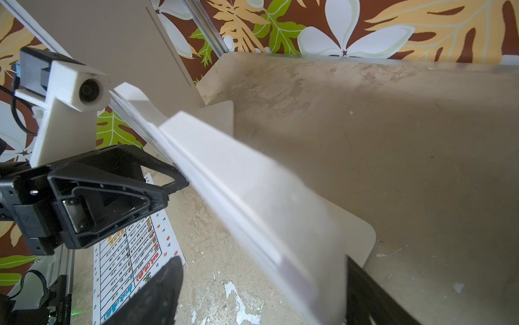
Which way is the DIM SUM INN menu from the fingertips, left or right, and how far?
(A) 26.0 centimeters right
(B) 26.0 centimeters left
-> (B) 26.0 centimeters left
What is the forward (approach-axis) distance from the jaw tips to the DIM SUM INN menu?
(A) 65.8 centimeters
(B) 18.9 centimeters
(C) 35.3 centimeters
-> (B) 18.9 centimeters
